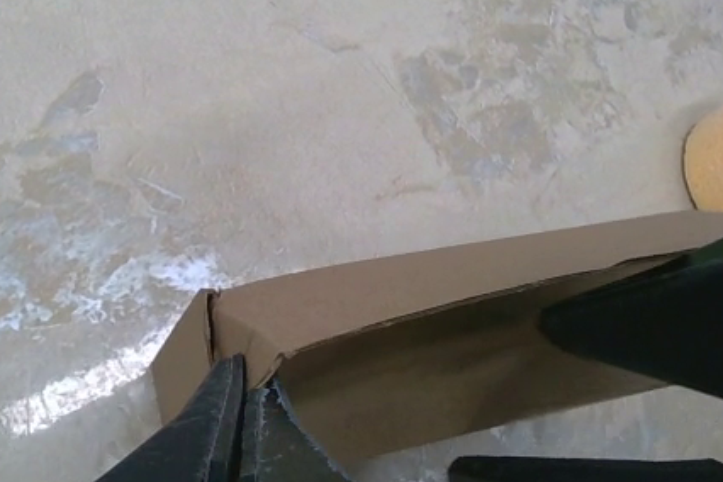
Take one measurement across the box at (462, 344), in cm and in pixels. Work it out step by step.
Actual size: about 5.3 cm
Edges: (445, 248), (477, 428)
Size in the image = sqrt((477 - 445)^2 + (428 - 248)^2) = 183 px
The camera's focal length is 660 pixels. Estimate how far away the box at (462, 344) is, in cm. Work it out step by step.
Depth = focal length * actual size / size in the image = 660 * 5.3 / 183 = 19.1 cm
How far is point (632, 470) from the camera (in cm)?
12.2
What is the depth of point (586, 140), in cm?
35.9
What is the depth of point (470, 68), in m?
0.349
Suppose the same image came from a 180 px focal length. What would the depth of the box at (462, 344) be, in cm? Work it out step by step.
Depth = focal length * actual size / size in the image = 180 * 5.3 / 183 = 5.2 cm
